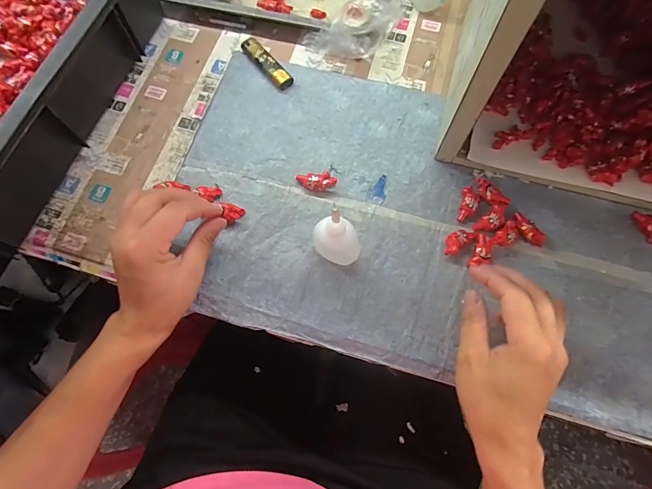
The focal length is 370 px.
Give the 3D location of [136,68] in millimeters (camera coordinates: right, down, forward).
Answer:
(-222, -207, 437)

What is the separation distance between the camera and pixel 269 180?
15.43 inches

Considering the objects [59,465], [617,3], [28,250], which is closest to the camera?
[59,465]

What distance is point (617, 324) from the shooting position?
34.2 centimetres

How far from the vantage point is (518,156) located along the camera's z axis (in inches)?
15.02

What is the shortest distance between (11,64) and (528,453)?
24.53 inches

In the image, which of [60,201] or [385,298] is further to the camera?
[60,201]

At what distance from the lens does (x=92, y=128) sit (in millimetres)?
412

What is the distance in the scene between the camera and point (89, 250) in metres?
0.372

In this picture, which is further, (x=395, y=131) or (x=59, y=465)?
(x=395, y=131)

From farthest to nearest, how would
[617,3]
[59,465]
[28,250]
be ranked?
[617,3]
[28,250]
[59,465]

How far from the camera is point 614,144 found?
1.217 ft

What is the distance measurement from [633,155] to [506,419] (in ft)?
0.972

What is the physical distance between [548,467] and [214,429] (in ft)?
2.987

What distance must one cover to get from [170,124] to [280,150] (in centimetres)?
12.8

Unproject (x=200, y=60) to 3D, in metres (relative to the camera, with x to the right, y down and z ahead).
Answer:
(-0.150, -0.219, 0.445)

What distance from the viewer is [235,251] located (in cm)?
36.8

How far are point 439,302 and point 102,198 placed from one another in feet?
1.175

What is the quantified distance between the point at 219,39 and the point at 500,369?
1.527 feet

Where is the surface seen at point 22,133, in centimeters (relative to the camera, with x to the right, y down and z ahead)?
(-25.7, -9.4, 31.5)

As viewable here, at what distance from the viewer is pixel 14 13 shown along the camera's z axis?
432 millimetres

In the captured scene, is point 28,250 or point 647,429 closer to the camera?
point 647,429

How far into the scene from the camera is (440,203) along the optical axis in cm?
38.3
